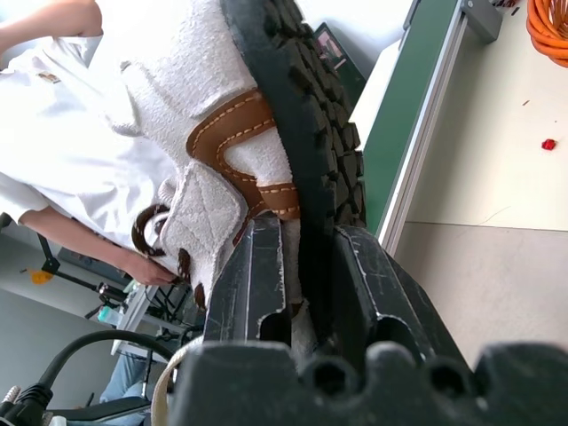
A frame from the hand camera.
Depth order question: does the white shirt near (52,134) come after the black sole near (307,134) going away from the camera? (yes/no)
Yes
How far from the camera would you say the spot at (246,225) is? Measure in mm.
Around 99 mm.
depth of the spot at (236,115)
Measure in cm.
The camera is 8.1 cm from the spot at (236,115).
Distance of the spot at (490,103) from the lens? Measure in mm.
Its depth is about 374 mm.
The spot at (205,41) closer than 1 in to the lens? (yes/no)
No
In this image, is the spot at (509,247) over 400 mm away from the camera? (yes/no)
No
